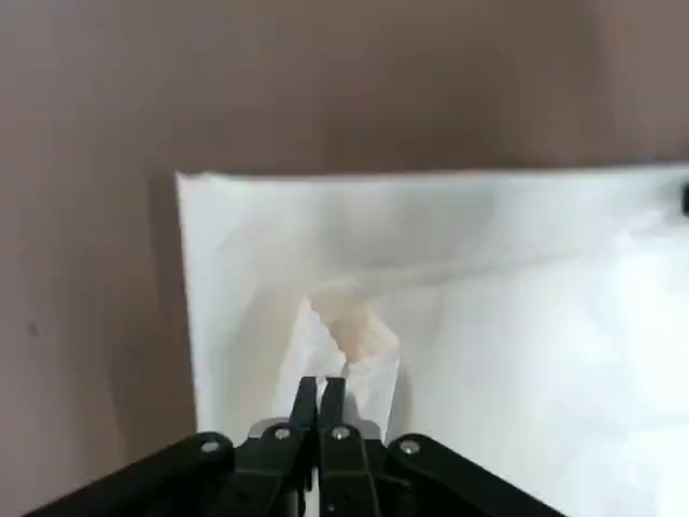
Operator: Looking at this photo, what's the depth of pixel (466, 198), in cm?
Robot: 22.9 centimeters
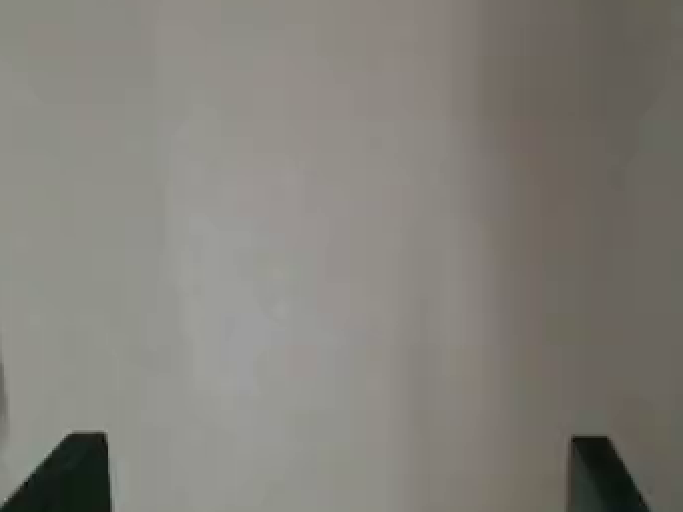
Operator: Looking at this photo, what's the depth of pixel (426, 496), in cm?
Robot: 62.3 centimeters
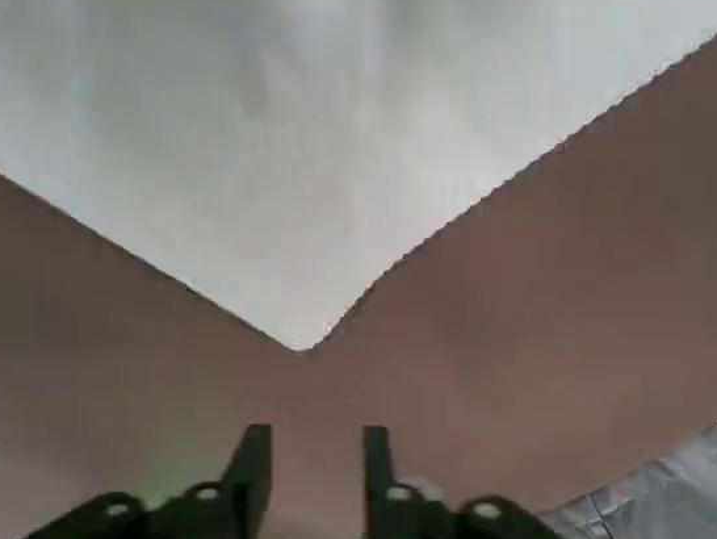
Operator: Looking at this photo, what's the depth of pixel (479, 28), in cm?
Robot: 19.1 centimeters
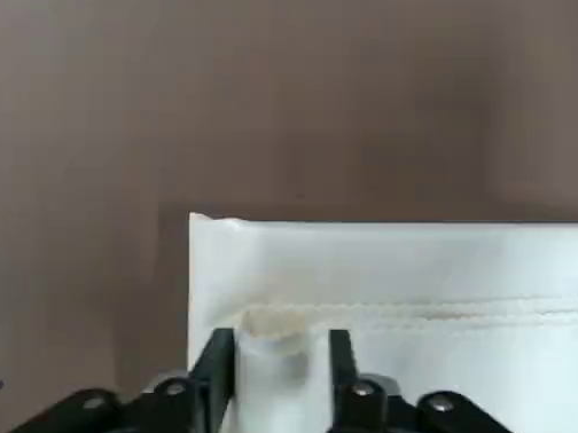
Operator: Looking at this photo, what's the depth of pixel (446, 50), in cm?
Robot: 20.9 centimeters
